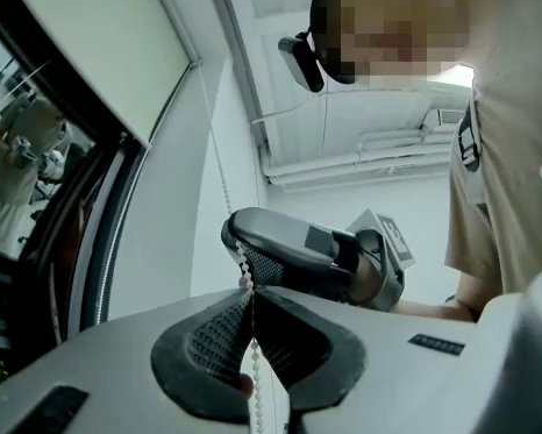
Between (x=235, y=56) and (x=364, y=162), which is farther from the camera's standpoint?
(x=364, y=162)

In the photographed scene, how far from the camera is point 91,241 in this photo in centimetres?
29.7

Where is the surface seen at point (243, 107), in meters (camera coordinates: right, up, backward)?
(-0.207, 0.883, -1.252)

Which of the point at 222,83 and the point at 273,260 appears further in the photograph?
the point at 222,83

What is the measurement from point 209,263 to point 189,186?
187mm

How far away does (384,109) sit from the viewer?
1.513 m

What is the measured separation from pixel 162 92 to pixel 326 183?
1.943 metres

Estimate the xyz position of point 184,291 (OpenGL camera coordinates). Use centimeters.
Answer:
(-15.5, -13.9, -28.8)

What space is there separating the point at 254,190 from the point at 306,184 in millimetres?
1197

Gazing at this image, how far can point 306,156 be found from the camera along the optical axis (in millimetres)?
2142

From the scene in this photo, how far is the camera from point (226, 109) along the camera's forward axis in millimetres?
656

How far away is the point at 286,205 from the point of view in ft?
6.904

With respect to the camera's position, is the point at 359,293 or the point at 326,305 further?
the point at 359,293

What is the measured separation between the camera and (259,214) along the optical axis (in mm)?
126

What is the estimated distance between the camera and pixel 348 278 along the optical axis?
13.9cm

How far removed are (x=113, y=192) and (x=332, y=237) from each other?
545mm

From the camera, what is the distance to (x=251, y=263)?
130 millimetres
